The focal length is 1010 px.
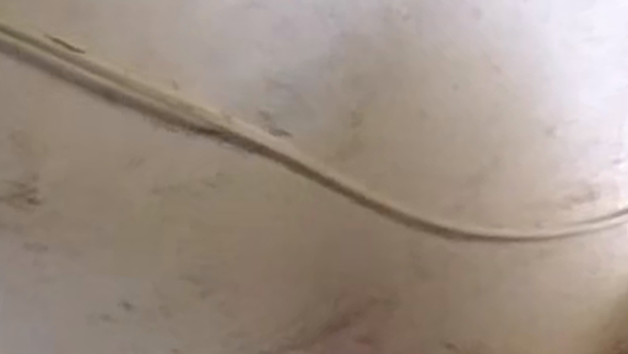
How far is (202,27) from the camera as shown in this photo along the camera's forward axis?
0.42 m

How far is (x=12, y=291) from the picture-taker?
0.40 m

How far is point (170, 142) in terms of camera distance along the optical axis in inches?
16.80

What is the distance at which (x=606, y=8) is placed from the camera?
0.57 m

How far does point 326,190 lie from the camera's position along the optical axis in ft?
1.62

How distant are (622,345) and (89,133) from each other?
0.44 metres

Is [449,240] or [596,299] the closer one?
[449,240]

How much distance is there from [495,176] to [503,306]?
93 mm

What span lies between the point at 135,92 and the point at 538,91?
0.25 metres

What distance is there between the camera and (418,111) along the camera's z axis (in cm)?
51.3

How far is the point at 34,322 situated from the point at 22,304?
0.037ft

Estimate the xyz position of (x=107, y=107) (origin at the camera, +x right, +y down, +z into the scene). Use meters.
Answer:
(-0.083, -0.028, 0.399)

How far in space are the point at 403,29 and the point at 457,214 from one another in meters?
0.12

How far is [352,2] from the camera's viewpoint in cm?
46.2

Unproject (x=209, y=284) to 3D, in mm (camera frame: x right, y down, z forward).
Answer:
(-49, 50, 473)

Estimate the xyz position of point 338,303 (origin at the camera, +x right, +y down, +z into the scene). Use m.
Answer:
(0.012, 0.066, 0.535)

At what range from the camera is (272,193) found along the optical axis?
47.4 centimetres

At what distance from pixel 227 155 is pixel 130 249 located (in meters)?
0.06

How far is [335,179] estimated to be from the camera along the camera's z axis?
492 millimetres
